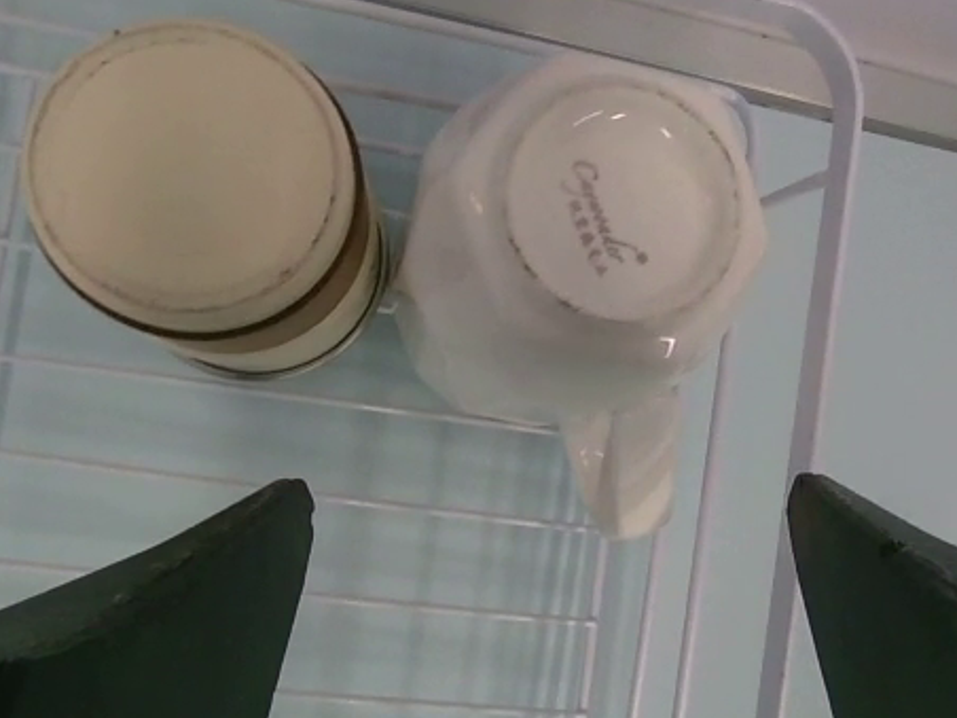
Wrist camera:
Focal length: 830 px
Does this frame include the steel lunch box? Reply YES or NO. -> NO.
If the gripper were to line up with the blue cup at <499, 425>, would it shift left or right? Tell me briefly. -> The camera can't see the blue cup from here.
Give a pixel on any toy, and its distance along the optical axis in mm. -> The camera can't see the toy from here.
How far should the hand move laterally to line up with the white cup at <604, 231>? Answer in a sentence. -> The side-to-side move that centers the gripper on the white cup at <604, 231> is 10 millimetres right.
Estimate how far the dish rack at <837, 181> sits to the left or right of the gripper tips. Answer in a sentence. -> For the fingers to line up with the dish rack at <837, 181>, the hand should shift 102 millimetres right.
